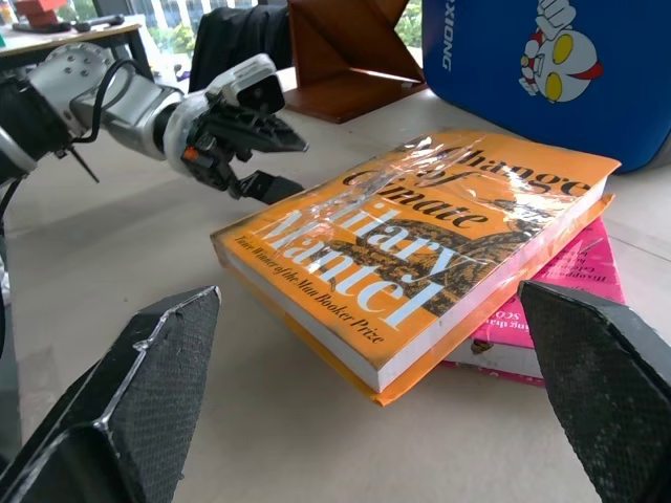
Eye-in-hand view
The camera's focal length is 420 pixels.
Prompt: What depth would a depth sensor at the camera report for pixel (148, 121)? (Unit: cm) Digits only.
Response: 34.5

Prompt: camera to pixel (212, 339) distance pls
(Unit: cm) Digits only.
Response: 9.6

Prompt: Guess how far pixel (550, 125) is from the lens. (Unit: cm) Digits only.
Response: 39.5

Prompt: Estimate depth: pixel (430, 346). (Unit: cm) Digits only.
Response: 18.0

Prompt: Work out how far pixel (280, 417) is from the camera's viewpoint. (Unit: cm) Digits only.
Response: 20.7

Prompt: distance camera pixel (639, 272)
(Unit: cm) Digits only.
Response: 26.3

